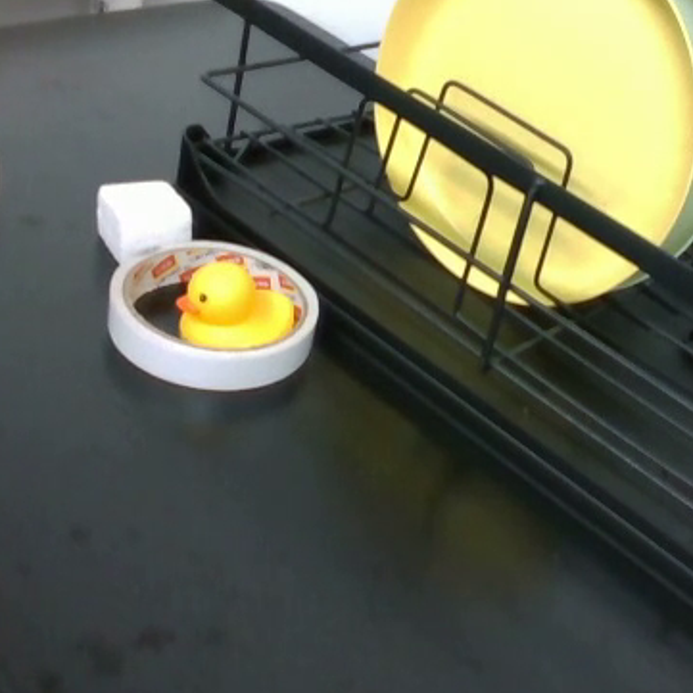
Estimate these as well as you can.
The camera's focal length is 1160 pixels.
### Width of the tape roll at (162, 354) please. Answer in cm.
9.0

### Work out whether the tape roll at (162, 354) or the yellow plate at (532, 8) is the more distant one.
yellow plate

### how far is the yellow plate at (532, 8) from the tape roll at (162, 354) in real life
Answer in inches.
9.8

